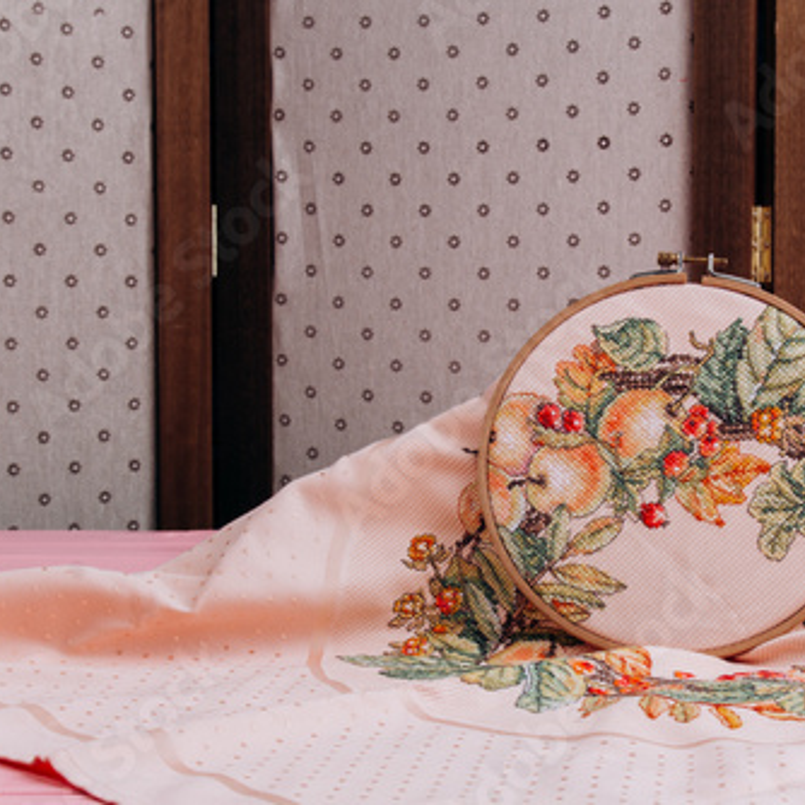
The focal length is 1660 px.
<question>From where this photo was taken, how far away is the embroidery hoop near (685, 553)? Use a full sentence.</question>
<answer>As far as I can tell, the embroidery hoop near (685, 553) is 80.8 centimeters from the camera.</answer>
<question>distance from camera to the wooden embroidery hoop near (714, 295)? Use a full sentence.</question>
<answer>As far as I can tell, the wooden embroidery hoop near (714, 295) is 85.0 centimeters from the camera.</answer>
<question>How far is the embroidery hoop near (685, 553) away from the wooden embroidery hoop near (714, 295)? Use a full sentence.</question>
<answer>The direct distance between the embroidery hoop near (685, 553) and the wooden embroidery hoop near (714, 295) works out to 13.6 centimeters.</answer>
